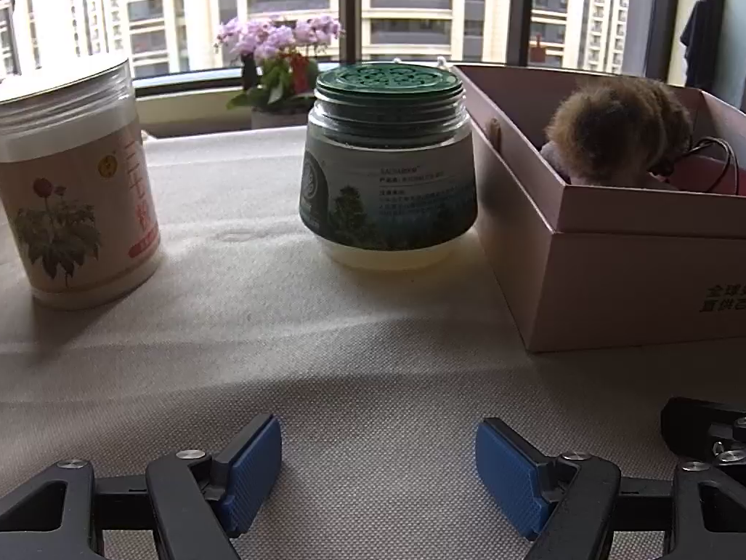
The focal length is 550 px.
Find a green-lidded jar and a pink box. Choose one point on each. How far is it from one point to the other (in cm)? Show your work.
Green-lidded jar: at (388, 177), depth ~ 21.6 cm
Pink box: at (590, 265), depth ~ 18.6 cm
Gap across the image ~ 8.1 cm
Depth gap = 21.6 - 18.6 = 3.0 cm
Total distance = sqrt(gap across the image**2 + depth gap**2) = sqrt(8.1**2 + 3.0**2) = 8.6 cm
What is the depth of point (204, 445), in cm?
15.6
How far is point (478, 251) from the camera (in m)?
0.27
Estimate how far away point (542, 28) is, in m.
2.02
